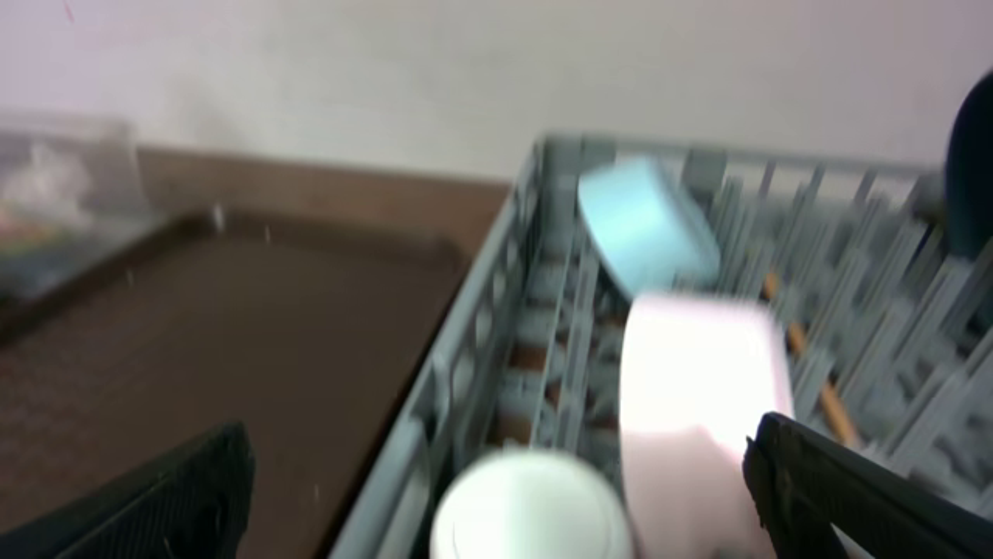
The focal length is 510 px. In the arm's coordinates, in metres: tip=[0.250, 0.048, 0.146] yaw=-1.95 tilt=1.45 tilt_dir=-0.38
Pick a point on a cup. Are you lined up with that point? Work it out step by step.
Cup: at (528, 505)
Where the gripper would land if lowered straight down: below the image
Gap right in the image ≈ 0.011 m
Gap up in the image ≈ 0.028 m
Image right, in the arm's axes = (cos(yaw), sin(yaw)) = (cos(-1.95), sin(-1.95)) = (-0.370, -0.929)
Image up, in the arm's axes = (-sin(yaw), cos(yaw)) = (0.929, -0.370)
Move = gap right × image right + gap up × image up = 0.011 × (-0.370, -0.929) + 0.028 × (0.929, -0.370) = (0.022, -0.021) m
Target = tip + move = (0.250, 0.048) + (0.022, -0.021) = (0.272, 0.027) m
Length of the move = √(0.022² + (-0.021)²) = 0.030 m
Lined up (within 0.02 m)? 0.030 ≥ 0.02, so no
